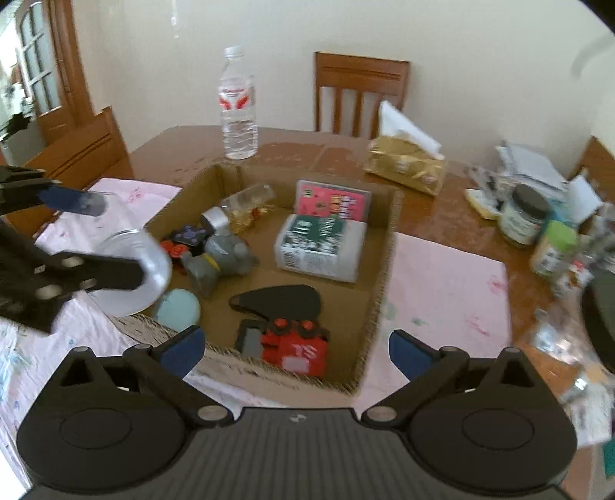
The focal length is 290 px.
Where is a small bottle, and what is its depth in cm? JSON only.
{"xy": [238, 210], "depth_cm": 32.3}
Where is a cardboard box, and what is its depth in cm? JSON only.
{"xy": [351, 306], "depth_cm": 26.7}
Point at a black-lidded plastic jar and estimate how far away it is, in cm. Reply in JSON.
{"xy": [526, 210], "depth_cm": 30.2}
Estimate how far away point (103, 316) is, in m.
0.281
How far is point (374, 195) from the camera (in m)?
0.327
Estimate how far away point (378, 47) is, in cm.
86.4
